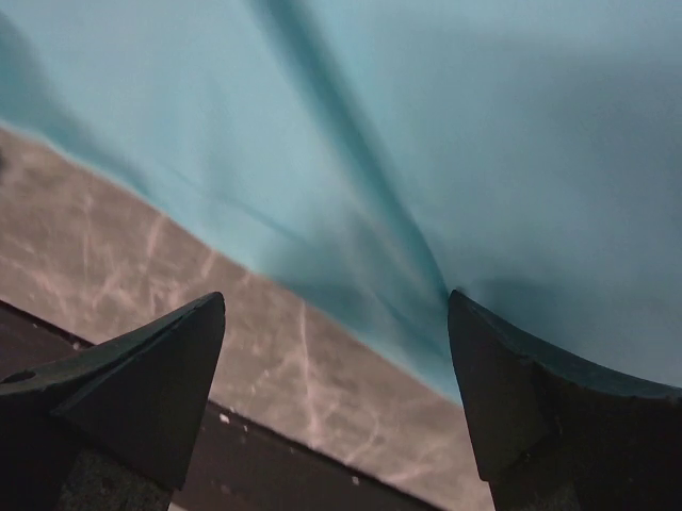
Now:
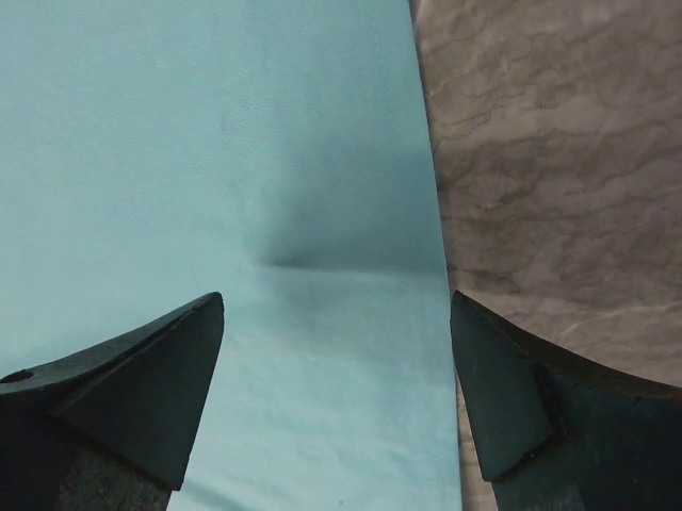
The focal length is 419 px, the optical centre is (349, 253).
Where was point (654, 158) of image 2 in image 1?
out of view
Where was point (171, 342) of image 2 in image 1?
on the gripper
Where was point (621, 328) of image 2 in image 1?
out of view
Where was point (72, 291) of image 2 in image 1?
out of view
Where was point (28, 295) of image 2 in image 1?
out of view
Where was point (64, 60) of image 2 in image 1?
out of view
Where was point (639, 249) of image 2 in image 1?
out of view
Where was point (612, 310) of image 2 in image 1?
out of view
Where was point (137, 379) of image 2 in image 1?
on the gripper
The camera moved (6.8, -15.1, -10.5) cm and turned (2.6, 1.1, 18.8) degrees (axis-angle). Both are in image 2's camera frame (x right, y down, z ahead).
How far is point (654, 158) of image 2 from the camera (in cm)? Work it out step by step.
Same point in image 1: out of view, so can't triangulate
Estimated depth: about 12.7 cm
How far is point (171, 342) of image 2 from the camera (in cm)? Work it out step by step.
Same point in image 1: it moves with the camera, so can't triangulate
Estimated depth: about 10.6 cm
